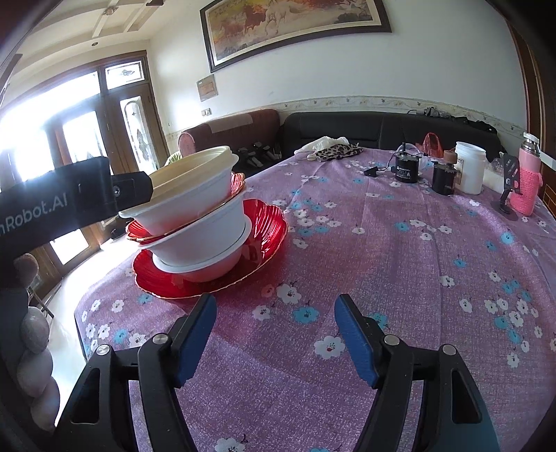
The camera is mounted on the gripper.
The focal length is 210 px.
[INFO] farther from camera (the surface at x=280, y=124 vs the purple flowered tablecloth near x=400, y=278): The surface at x=280, y=124
[INFO] est. distance the leopard cloth near x=337, y=151 to the purple flowered tablecloth near x=400, y=278: 505 millimeters
[INFO] distance from camera to the cream bowl near x=195, y=174: 168 millimeters
[INFO] point-to-point distance the cream bowl near x=195, y=174–the surface at x=210, y=163: 19 millimeters
[INFO] camera depth of the leopard cloth near x=337, y=151: 598 millimeters
[INFO] camera-to-surface at x=420, y=283 distance: 192 millimeters
[INFO] the surface at x=364, y=285 z distance from camera: 210 millimeters
